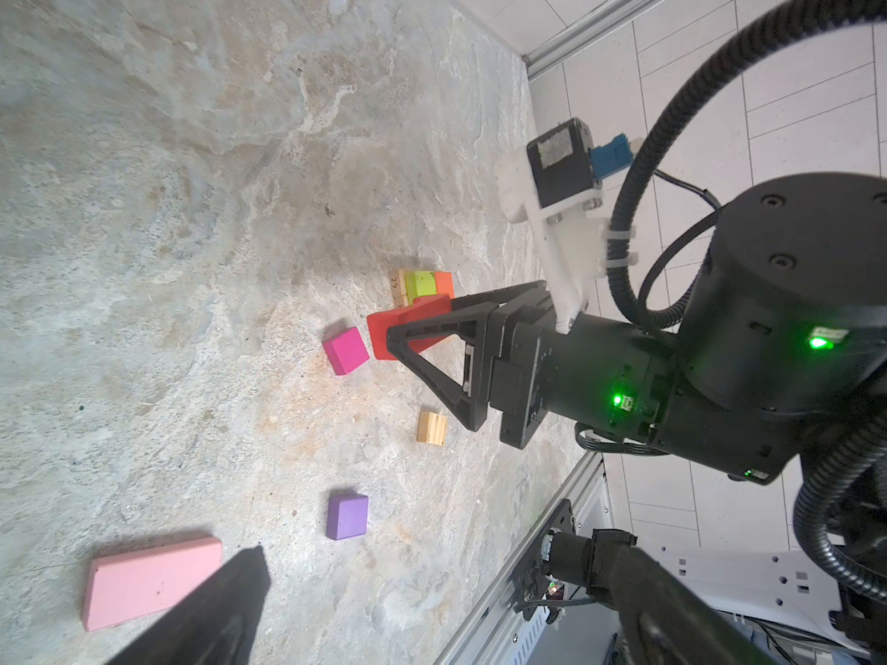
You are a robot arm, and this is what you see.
Input: If the pink block at (139, 583) rolls and bumps the lime green block at (420, 280), does the lime green block at (420, 280) get pushed right or left as the camera sees it?
[1] right [2] left
Output: 1
Input: Would shifting the lime green block at (420, 280) a little to the right in the picture bring it closer to the pink block at (139, 583) there?
[1] yes [2] no
Output: 2
Input: With image rows numbered from the top starting at zero, is the row number of the small tan cube at (431, 421) smaller than that of the lime green block at (420, 280)?
[1] yes [2] no
Output: 2
Input: If the camera may only move in a straight line, which of the small tan cube at (431, 421) or the pink block at (139, 583) is the longer trip to bump?
[1] the small tan cube [2] the pink block
Output: 1
Input: If the camera may only move in a straight line, which of the pink block at (139, 583) or the lime green block at (420, 280) is the longer trip to bump?
[1] the lime green block [2] the pink block
Output: 1
